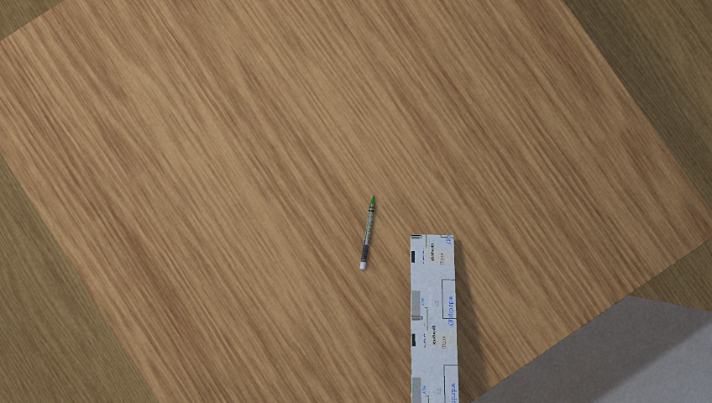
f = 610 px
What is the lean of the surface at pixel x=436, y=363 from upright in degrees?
Roughly 74 degrees
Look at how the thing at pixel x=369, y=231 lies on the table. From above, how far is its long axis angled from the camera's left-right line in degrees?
Roughly 81 degrees
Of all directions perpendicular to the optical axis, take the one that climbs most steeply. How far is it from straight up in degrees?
Roughly 86 degrees
